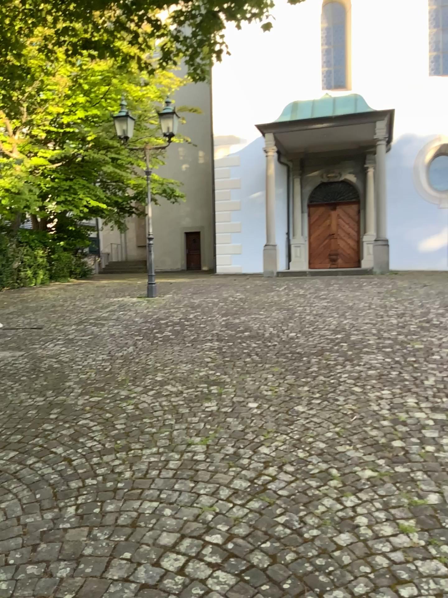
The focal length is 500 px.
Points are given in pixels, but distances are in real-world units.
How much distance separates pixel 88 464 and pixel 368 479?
147 centimetres

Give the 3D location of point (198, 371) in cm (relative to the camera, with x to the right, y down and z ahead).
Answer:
(-22, 71, 448)

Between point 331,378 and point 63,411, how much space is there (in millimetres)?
2093

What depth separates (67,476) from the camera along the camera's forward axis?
2588 millimetres

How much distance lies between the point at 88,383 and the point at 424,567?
312 centimetres

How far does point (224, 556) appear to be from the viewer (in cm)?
189

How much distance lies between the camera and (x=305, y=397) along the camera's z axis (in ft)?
11.9

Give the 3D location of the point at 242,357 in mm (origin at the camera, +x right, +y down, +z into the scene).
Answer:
(195, 646, 4930)

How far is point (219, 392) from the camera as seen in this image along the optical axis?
385cm

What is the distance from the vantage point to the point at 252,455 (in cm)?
271

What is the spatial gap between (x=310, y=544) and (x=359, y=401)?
1.66 m

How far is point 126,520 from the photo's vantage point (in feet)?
7.09

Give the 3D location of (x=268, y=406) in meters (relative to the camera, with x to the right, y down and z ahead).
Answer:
(0.32, 0.80, 3.48)

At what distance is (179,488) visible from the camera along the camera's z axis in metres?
2.40

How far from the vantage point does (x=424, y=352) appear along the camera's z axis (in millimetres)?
4480

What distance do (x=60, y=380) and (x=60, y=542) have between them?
97.2 inches

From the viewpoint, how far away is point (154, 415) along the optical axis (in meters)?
3.41

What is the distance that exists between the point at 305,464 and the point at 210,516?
639mm
